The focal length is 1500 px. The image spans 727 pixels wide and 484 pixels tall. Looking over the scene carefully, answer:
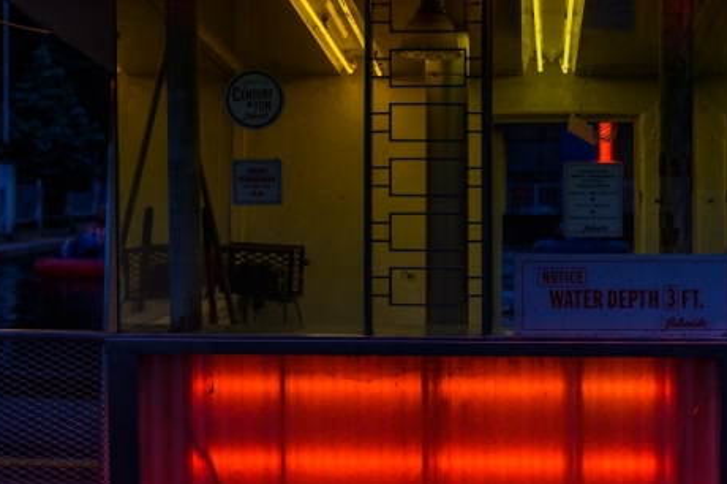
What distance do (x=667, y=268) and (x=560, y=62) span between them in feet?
7.45

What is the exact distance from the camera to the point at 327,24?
7.20 m

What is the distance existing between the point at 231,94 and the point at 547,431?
2047mm

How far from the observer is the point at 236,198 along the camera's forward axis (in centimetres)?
666

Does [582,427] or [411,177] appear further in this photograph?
[411,177]

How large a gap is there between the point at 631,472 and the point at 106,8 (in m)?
3.92

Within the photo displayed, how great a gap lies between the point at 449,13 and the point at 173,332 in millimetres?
1911

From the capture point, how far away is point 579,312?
579 cm

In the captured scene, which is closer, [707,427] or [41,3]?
[707,427]

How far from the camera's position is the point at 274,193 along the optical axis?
6.61 meters

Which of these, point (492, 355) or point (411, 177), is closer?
point (492, 355)

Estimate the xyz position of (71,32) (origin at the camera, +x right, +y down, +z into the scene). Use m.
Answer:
(-1.64, -1.18, 8.38)

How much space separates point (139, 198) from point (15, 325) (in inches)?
576

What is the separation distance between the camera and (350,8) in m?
7.33

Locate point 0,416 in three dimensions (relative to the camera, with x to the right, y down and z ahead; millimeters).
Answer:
(-1662, 798, 6898)

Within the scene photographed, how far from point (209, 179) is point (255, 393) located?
1.12 meters

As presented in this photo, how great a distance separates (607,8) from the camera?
283 inches

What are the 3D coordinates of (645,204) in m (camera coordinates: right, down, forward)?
(1.31, -0.17, 6.96)

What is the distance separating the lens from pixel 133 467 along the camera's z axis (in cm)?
587

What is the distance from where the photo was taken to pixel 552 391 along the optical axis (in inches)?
233

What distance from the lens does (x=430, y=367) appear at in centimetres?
590
